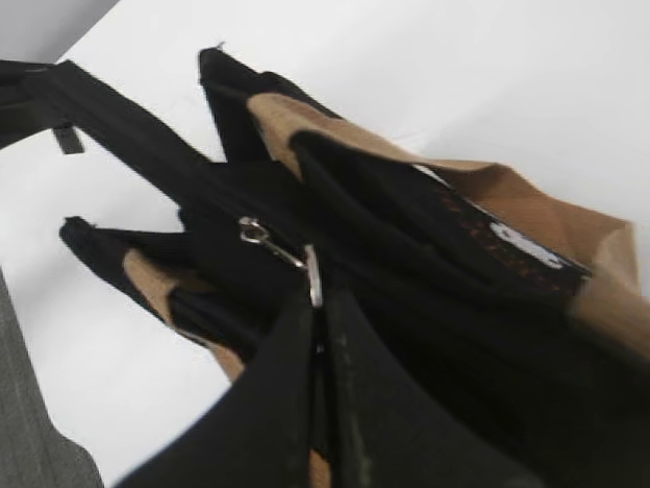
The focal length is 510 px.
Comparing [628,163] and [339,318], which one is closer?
[339,318]

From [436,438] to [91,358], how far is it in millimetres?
411

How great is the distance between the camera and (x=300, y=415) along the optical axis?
73 millimetres

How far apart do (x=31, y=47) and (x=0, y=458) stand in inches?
45.34

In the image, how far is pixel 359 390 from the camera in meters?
0.079

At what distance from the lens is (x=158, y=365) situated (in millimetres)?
386

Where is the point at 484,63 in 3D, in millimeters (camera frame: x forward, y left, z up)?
(343, -108, 122)

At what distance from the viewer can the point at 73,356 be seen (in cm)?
42.6

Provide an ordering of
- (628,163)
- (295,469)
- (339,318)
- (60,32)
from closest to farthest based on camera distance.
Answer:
(295,469), (339,318), (628,163), (60,32)

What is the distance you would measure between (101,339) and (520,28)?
1.276 ft

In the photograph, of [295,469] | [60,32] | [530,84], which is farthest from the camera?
[60,32]

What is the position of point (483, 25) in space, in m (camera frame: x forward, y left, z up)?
(0.352, -0.110, 0.151)

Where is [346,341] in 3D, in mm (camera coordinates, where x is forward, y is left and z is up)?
(94, -4, -18)

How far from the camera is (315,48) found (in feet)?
1.351

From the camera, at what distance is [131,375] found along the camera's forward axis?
1.295 ft

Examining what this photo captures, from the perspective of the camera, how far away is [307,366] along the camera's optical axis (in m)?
0.087

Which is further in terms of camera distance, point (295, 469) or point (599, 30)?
point (599, 30)

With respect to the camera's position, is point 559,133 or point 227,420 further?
point 559,133

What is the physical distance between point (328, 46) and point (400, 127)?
0.344ft

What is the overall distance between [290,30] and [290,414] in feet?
1.350

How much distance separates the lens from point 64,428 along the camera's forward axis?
16.08 inches

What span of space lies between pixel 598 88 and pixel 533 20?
0.068 m

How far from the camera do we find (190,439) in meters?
0.067
